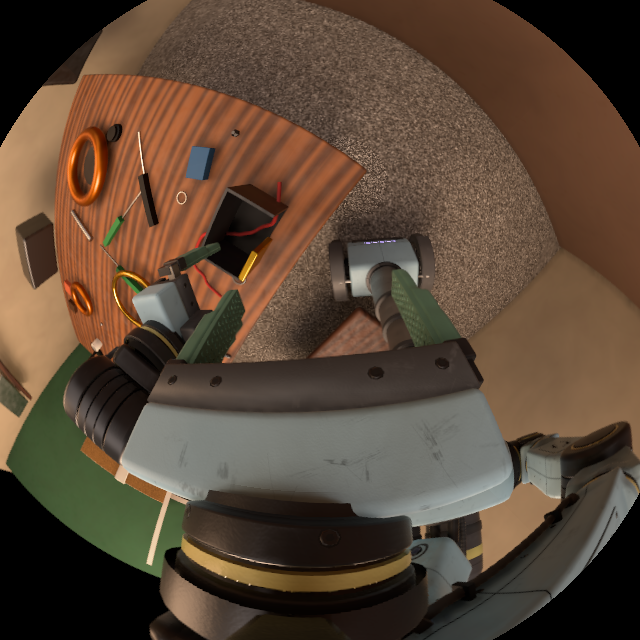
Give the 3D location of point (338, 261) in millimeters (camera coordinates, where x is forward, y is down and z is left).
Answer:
(1040, -285, -90)

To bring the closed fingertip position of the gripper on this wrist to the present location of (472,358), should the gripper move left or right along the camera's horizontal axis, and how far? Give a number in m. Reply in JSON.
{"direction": "right", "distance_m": 0.064}

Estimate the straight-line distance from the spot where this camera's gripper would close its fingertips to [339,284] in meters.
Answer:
0.948

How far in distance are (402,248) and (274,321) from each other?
1117mm

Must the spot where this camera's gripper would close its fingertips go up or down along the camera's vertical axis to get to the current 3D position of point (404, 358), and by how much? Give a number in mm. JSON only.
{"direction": "down", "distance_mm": 32}

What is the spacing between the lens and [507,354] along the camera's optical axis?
121.9 cm

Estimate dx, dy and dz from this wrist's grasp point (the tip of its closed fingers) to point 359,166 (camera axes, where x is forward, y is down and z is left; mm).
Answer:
(266, -336, -96)

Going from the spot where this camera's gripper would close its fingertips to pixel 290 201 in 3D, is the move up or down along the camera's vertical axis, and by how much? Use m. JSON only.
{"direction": "up", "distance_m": 0.272}

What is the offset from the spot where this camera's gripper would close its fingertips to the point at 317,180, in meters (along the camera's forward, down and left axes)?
(0.296, -0.310, 0.002)

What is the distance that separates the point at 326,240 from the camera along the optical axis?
4.262 ft

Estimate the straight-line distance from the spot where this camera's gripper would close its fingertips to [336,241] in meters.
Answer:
1.042

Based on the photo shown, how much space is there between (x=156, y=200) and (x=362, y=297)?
1.337m

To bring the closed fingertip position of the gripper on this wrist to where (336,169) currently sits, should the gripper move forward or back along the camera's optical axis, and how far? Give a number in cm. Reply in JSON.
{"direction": "forward", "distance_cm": 27.6}

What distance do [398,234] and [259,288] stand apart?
0.983 meters

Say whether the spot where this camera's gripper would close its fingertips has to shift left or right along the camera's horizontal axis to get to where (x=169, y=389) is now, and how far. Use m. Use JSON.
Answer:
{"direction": "left", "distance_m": 0.050}

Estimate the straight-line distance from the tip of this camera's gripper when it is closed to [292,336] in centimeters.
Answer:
167.2

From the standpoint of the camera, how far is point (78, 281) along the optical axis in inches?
27.20

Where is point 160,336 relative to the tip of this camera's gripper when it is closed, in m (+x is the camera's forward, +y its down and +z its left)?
(0.003, 0.035, 0.134)

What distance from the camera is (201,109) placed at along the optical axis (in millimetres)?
319

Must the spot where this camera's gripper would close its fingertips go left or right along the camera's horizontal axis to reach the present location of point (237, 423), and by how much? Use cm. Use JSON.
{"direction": "left", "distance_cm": 1.8}
